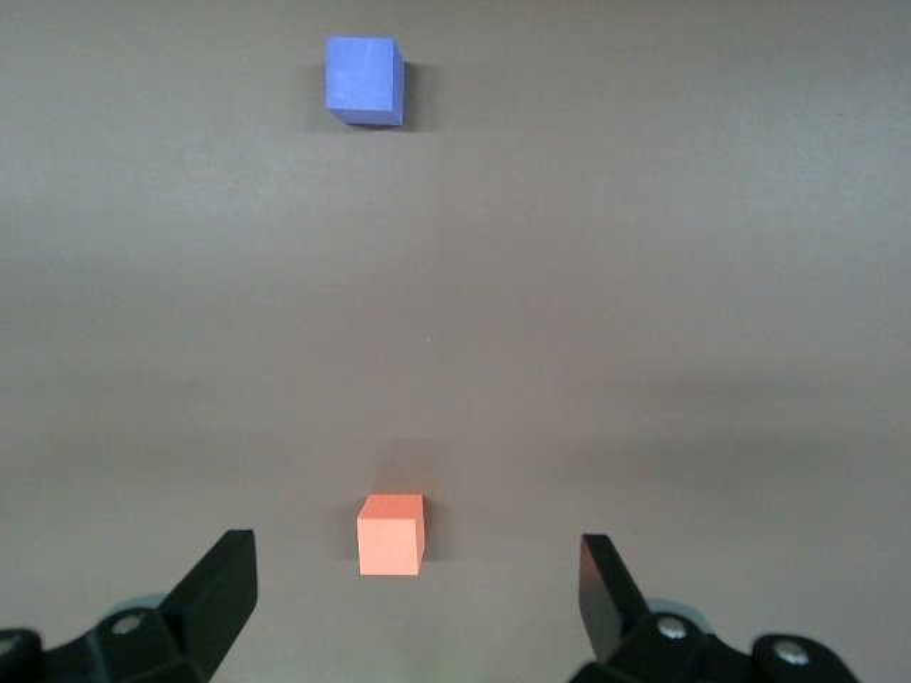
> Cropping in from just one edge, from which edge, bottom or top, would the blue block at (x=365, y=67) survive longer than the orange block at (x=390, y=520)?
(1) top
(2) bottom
(2) bottom
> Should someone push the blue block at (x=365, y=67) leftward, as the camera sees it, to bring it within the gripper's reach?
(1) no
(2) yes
(1) no
